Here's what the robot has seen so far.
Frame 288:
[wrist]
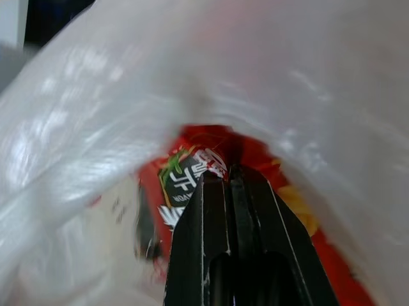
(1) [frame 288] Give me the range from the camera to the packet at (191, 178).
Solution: 114 millimeters
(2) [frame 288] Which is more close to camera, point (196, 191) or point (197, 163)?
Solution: point (196, 191)
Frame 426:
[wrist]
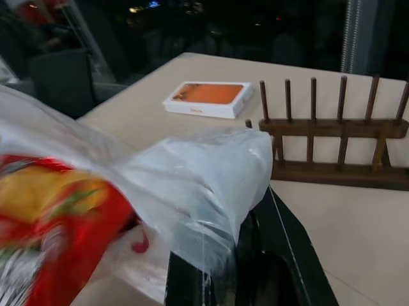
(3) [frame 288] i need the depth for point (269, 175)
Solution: 109 millimeters
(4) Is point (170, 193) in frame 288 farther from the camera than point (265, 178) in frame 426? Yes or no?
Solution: yes
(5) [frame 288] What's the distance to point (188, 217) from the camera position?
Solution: 68 millimeters
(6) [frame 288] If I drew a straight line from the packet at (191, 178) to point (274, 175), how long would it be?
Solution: 36 millimeters
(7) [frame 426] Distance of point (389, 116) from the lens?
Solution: 333 millimeters
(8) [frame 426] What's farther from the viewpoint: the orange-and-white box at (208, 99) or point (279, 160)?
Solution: the orange-and-white box at (208, 99)
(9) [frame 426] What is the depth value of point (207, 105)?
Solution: 480 millimeters
